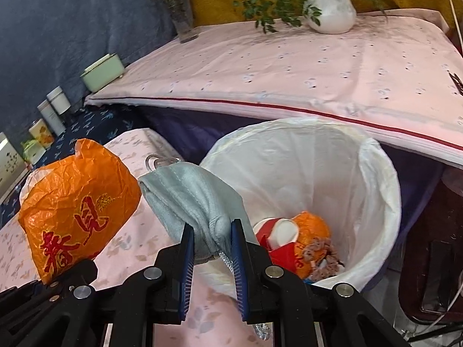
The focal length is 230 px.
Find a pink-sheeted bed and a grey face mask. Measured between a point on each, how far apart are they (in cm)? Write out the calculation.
Pink-sheeted bed: pixel (324, 70), depth: about 35.9 cm
Grey face mask: pixel (193, 197), depth: about 13.5 cm
Offset in the image plane: about 29.3 cm
Depth offset = 35.9 - 13.5 = 22.4 cm
Distance = sqrt(offset in the image plane^2 + depth offset^2) = sqrt(29.3^2 + 22.4^2) = 36.9 cm
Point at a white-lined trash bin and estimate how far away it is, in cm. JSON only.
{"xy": [377, 182], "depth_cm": 21.2}
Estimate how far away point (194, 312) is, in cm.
18.8
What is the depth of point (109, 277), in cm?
25.1
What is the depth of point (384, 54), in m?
0.34
